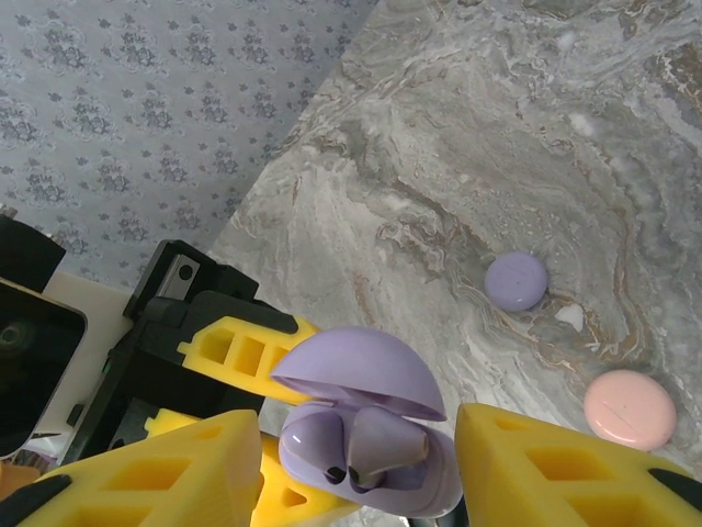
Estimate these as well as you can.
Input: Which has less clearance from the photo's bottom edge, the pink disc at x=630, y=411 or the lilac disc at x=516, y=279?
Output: The pink disc
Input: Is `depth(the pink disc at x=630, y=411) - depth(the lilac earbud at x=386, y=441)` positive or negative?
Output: Positive
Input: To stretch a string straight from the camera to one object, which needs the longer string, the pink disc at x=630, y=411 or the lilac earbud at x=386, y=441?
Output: The pink disc
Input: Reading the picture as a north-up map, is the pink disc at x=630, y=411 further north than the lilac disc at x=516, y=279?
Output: No
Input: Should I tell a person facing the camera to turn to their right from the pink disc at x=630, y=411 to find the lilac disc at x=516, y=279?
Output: Yes
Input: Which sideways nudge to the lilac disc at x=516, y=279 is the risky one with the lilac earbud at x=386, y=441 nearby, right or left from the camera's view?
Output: Left
